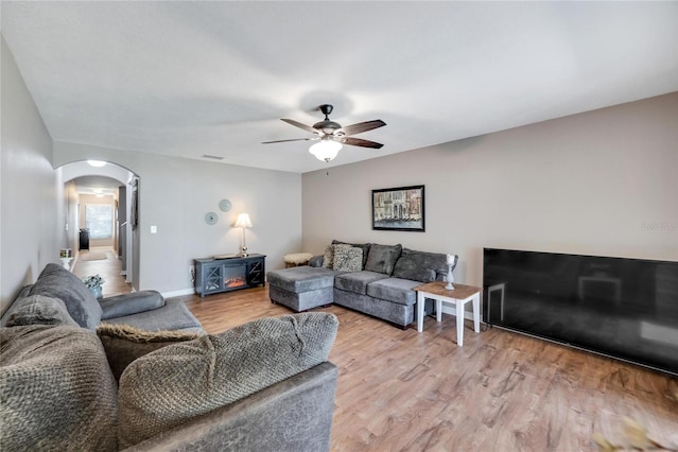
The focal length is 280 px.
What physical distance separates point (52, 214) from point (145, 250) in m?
1.19

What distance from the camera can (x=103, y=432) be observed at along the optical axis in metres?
0.80

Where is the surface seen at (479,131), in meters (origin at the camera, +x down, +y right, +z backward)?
(-1.16, 1.72, -3.48)

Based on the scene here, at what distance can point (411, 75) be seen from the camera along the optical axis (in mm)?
2165

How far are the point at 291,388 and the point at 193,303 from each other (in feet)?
13.6

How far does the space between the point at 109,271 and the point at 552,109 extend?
9418 mm

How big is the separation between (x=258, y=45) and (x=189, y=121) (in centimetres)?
173

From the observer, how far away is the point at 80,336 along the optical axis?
3.39ft

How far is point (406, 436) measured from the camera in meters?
1.78

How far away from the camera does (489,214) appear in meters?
3.61

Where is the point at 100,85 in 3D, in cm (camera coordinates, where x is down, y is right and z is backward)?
(-114, -193, -231)

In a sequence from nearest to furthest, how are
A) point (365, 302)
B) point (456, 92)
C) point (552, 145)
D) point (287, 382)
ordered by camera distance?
point (287, 382)
point (456, 92)
point (552, 145)
point (365, 302)

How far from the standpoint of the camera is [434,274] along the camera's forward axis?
3.80 m

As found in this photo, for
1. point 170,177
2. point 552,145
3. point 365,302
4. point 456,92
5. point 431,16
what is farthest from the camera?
point 170,177

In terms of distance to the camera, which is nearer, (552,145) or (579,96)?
(579,96)

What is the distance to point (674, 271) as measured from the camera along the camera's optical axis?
7.59 ft

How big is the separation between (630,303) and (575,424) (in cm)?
135

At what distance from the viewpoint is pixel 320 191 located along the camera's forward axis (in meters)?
6.05

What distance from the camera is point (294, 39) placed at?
1747 mm

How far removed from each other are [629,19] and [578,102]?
1.20 meters

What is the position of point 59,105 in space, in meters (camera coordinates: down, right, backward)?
(-1.14, -2.63, -2.70)

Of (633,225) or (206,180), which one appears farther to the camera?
(206,180)
